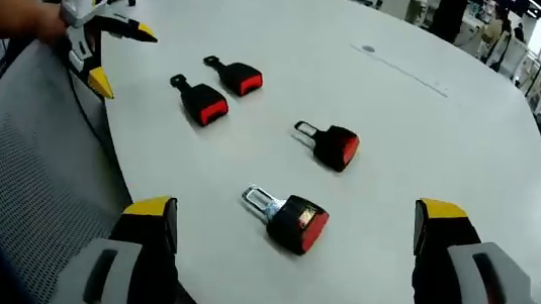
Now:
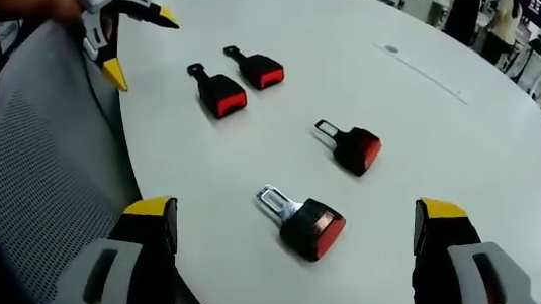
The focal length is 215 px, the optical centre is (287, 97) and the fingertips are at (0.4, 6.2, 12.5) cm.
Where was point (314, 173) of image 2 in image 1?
[296, 171]
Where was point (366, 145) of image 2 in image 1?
[344, 142]
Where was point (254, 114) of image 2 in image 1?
[235, 120]
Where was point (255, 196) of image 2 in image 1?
[240, 196]
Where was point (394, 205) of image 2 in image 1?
[378, 198]
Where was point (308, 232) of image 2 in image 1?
[293, 227]
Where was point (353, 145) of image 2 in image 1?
[331, 143]
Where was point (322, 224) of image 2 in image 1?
[305, 219]
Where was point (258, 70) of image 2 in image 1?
[238, 77]
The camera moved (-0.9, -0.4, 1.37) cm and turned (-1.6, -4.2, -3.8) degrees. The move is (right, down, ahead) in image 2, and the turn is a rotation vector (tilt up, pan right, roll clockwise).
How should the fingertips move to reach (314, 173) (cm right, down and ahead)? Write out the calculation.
Same point in image 1: (296, 171)
Lens distortion: small
Without the rotation = (296, 171) rotated by (1.6, 4.2, 3.8) degrees = (307, 166)
Parallax in x = 307 - 314 = -7 px, too small to triangulate
Depth ≈ 24.9 cm
Right of the camera ≈ 3.3 cm
Down from the camera ≈ 9.3 cm
From the fingertips = (right, down, depth) - fingertips = (3.3, 9.3, 24.9) - (0.4, 6.2, 12.5) = (2.9, 3.1, 12.4) cm
If I closed now, would that point be between the fingertips? no
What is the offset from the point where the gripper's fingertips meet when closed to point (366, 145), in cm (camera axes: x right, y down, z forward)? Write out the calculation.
Same point in image 1: (344, 142)
Lens distortion: small
Without the rotation = (344, 142) rotated by (1.6, 4.2, 3.8) degrees = (358, 141)
Parallax in x = 358 - 366 = -8 px, too small to triangulate
Depth ≈ 23.8 cm
Right of the camera ≈ 9.3 cm
Down from the camera ≈ 5.8 cm
From the fingertips = (right, down, depth) - fingertips = (9.3, 5.8, 23.8) - (0.4, 6.2, 12.5) = (8.9, -0.4, 11.3) cm
If I closed now, would that point be between the fingertips? no
